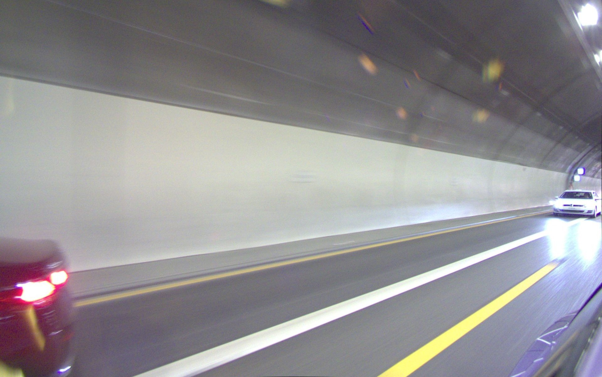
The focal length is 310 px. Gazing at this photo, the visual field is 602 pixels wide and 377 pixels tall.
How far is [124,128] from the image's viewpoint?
5854 millimetres

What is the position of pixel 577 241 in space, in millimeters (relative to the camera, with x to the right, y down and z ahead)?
(7849, 1521, 8705)

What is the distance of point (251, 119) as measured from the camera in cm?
745

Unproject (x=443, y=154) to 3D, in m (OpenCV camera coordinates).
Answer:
(6.58, -1.31, 13.97)

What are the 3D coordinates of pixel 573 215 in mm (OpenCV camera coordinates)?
(15175, 1585, 17047)

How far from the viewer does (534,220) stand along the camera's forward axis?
1426cm

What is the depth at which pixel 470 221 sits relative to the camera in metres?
12.8

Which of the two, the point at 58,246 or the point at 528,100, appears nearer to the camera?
the point at 58,246

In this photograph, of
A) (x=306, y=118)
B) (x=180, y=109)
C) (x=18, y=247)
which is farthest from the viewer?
(x=306, y=118)

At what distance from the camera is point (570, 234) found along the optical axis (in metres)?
10.1

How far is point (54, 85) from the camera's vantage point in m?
5.04

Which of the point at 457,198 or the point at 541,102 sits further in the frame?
the point at 541,102

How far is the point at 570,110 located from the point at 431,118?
1430cm

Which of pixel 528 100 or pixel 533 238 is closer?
pixel 533 238

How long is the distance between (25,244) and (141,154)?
2.28m

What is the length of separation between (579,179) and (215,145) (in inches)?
1802

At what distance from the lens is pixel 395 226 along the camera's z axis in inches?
448

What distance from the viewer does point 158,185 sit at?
634 centimetres

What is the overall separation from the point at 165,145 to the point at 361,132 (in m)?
6.05

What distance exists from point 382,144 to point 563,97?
13.7 metres

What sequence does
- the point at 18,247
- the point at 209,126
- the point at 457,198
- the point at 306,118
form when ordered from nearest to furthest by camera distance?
the point at 18,247
the point at 209,126
the point at 306,118
the point at 457,198

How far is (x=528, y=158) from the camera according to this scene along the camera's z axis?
71.8 ft

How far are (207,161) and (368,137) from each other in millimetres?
5645
